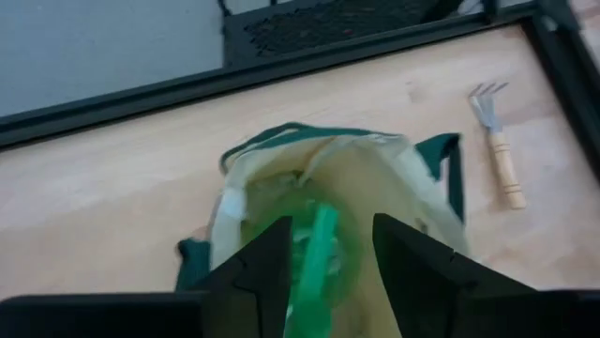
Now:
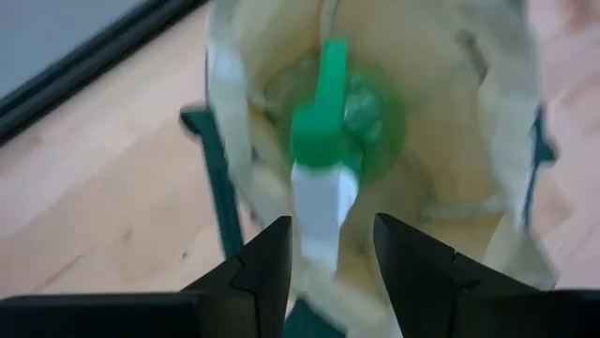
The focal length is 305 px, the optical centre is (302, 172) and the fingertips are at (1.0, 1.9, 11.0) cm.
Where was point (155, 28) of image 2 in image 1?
[159, 106]
